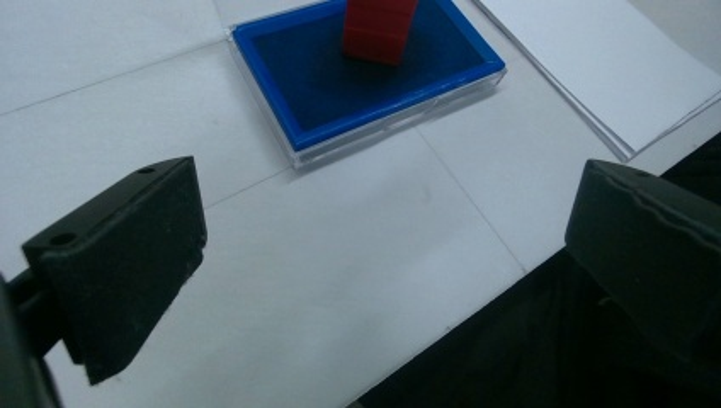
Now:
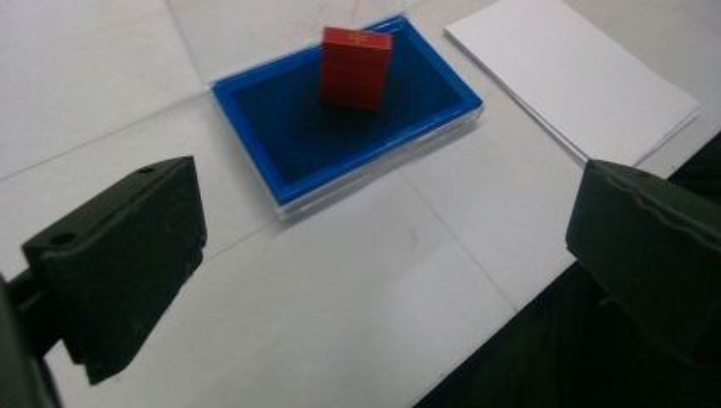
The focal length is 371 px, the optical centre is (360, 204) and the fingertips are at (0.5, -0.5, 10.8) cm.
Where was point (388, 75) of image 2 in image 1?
[411, 31]
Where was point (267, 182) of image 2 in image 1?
[283, 128]
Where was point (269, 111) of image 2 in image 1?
[289, 58]
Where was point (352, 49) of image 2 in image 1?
[378, 3]
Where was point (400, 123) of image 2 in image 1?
[420, 79]
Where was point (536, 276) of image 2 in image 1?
[547, 240]
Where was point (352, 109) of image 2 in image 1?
[373, 63]
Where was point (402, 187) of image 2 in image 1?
[418, 145]
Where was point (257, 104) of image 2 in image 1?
[277, 51]
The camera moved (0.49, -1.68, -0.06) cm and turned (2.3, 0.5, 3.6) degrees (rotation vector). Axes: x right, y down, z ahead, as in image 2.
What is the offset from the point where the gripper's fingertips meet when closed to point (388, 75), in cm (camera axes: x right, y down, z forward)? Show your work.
Same point in image 1: (411, 31)
Lens distortion: small
With the camera's turn undone = (411, 31) rotated by (-2.3, -0.5, -3.6) degrees = (397, 46)
Shift in y = 46 - 75 = -29 px
Pixels from centre = 46 - 204 = -158 px
Depth = (focal length × move down - pixels from centre × move ahead) / shift = (371 × (-1.68) - (-158) × (-0.06)) / (-29) = (-623.28 - 9.48) / (-29) = -632.76 / (-29) = 21.8 cm
Right of the camera = (x - centre x) × depth / focal length = (388 - 360) × 21.8 / 371 = 1.6 cm
Down from the camera = (y - centre y) × depth / focal length = (75 - 204) × 21.8 / 371 = -7.6 cm
Offset = (right, down, depth) - fingertips = (1.6, -7.6, 21.8) - (0.5, -0.5, 10.8) = (1.1, -7.1, 11.0) cm
Between the fingers? no
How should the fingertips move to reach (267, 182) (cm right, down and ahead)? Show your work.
Same point in image 1: (283, 128)
Lens distortion: small
With the camera's turn undone = (283, 128) rotated by (-2.3, -0.5, -3.6) degrees = (276, 148)
Shift in y = 148 - 182 = -34 px
Pixels from centre = 148 - 204 = -56 px
Depth = (focal length × move down - pixels from centre × move ahead) / shift = (371 × (-1.68) - (-56) × (-0.06)) / (-34) = (-623.28 - 3.36) / (-34) = -626.64 / (-34) = 18.4 cm
Right of the camera = (x - centre x) × depth / focal length = (267 - 360) × 18.4 / 371 = -4.6 cm
Down from the camera = (y - centre y) × depth / focal length = (182 - 204) × 18.4 / 371 = -1.1 cm
Offset = (right, down, depth) - fingertips = (-4.6, -1.1, 18.4) - (0.5, -0.5, 10.8) = (-5.1, -0.6, 7.6) cm
Between the fingers? no
